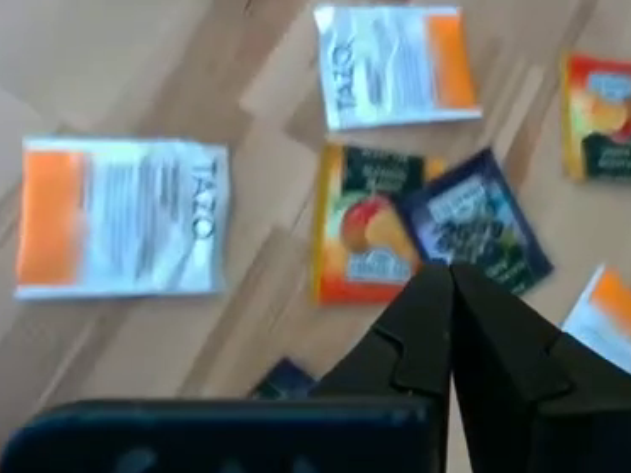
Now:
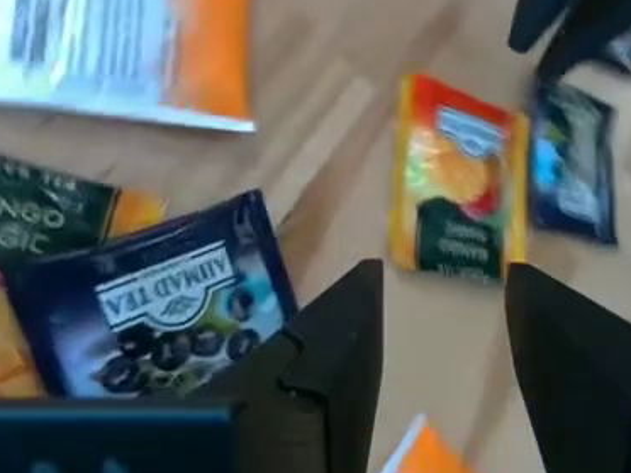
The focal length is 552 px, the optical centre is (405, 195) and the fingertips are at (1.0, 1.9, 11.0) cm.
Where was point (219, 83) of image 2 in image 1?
[459, 91]
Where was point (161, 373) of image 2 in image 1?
[462, 243]
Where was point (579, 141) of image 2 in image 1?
out of view
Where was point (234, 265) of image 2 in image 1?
[484, 188]
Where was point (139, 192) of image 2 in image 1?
[433, 157]
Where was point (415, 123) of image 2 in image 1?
[573, 88]
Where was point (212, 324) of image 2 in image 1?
[480, 218]
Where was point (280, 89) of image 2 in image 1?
[490, 85]
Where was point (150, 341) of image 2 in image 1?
[455, 228]
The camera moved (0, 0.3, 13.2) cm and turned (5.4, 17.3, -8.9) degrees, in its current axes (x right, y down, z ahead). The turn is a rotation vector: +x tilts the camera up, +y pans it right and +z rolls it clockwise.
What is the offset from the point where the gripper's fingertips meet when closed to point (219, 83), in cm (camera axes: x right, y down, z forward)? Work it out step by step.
Match in image 1: (459, 91)
Lens distortion: small
Corrected for the turn = (459, 91) rotated by (-5.4, -17.3, 8.9) degrees = (303, 140)
Shift in x = 303 - 219 = 84 px
Pixels from centre = 303 - 405 = -102 px
Depth = (focal length * move right - pixels from centre * move ahead) / shift = (552 * 0 - (-102) * 13.2) / 84 = (0 - (-1346.4)) / 84 = 1346.4 / 84 = 16.0 cm
Right of the camera = (x - centre x) * depth / focal length = (219 - 405) * 16.0 / 552 = -5.4 cm
Down from the camera = (y - centre y) * depth / focal length = (83 - 195) * 16.0 / 552 = -3.2 cm
From the fingertips = (right, down, depth) - fingertips = (-5.4, -3.2, 16.0) - (1.0, 1.9, 11.0) = (-6.4, -5.1, 5.0) cm
Between the fingers? no
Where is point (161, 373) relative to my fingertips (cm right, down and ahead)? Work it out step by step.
Match in image 1: (462, 243)
Lens distortion: small
Corrected for the turn = (462, 243) rotated by (-5.4, -17.3, 8.9) degrees = (281, 293)
Shift in x = 281 - 161 = 120 px
Pixels from centre = 281 - 405 = -124 px
Depth = (focal length * move right - pixels from centre * move ahead) / shift = (552 * 0 - (-124) * 13.2) / 120 = (0 - (-1636.8)) / 120 = 1636.8 / 120 = 13.6 cm
Right of the camera = (x - centre x) * depth / focal length = (161 - 405) * 13.6 / 552 = -6.0 cm
Down from the camera = (y - centre y) * depth / focal length = (373 - 195) * 13.6 / 552 = 4.4 cm
From the fingertips = (right, down, depth) - fingertips = (-6.0, 4.4, 13.6) - (1.0, 1.9, 11.0) = (-7.0, 2.5, 2.6) cm
Between the fingers? no
